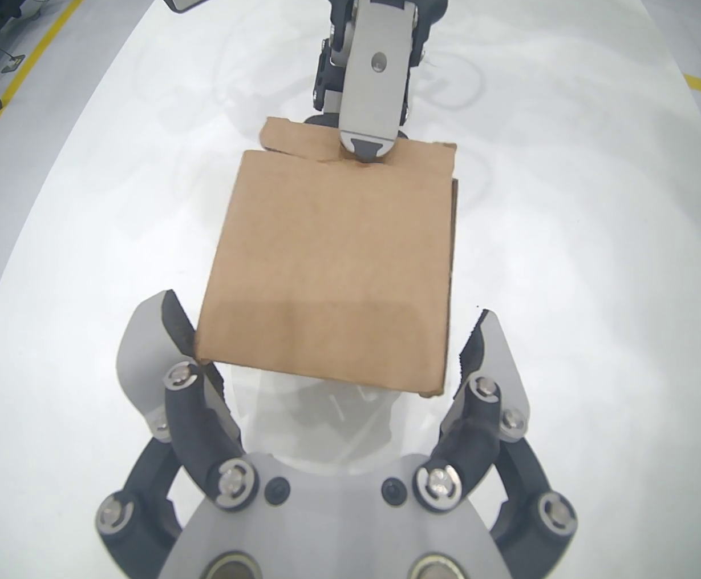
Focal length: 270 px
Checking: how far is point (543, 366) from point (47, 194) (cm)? 37.2
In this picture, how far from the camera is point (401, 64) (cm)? 8.9
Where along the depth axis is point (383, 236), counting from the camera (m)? 0.096
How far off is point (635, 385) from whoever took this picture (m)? 0.164
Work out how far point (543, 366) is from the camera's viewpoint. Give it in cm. 16.5
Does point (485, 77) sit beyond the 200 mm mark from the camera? Yes.
